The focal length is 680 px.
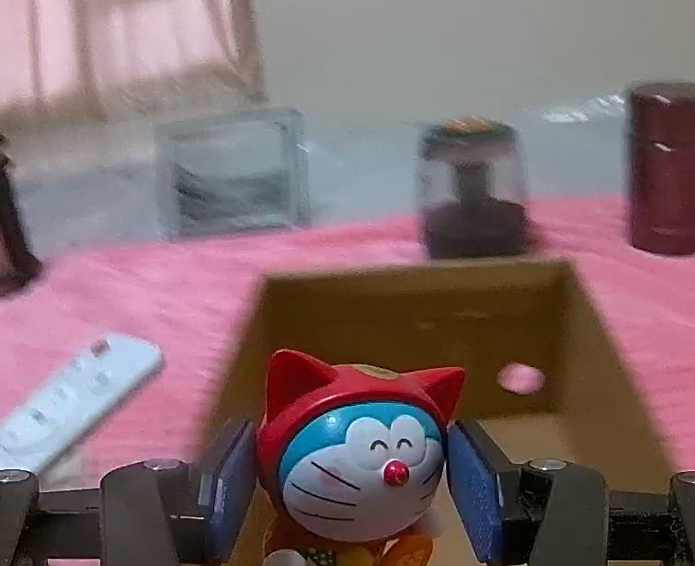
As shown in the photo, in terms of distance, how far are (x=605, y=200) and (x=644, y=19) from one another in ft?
2.396

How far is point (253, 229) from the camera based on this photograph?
0.974 metres

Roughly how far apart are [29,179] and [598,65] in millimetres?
1395

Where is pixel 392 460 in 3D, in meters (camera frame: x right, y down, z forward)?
(0.008, 0.033, 0.125)

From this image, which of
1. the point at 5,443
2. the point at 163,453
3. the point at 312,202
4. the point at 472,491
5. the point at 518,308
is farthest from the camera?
the point at 312,202

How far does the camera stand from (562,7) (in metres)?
1.359

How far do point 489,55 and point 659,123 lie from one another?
2.581ft

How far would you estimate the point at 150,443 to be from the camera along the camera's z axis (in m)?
0.541

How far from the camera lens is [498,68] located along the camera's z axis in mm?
1423

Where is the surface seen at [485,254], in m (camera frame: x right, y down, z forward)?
(0.149, -0.030, 0.734)

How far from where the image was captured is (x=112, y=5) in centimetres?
212.1

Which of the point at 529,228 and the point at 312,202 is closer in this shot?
the point at 529,228

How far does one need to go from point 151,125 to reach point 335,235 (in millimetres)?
1355

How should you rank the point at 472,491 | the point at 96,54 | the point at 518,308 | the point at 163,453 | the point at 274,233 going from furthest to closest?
the point at 96,54 → the point at 274,233 → the point at 163,453 → the point at 518,308 → the point at 472,491

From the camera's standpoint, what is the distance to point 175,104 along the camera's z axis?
7.402 feet

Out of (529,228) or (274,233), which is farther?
(274,233)

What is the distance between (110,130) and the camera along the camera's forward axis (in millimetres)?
2088

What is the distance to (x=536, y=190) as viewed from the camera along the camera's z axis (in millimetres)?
1006

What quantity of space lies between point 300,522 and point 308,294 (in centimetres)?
34.3

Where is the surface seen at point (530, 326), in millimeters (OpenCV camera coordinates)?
(127, 30, 468)

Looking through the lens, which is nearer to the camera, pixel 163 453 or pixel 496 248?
pixel 163 453

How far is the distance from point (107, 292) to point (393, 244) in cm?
35.7

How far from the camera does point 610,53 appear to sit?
1.388 meters
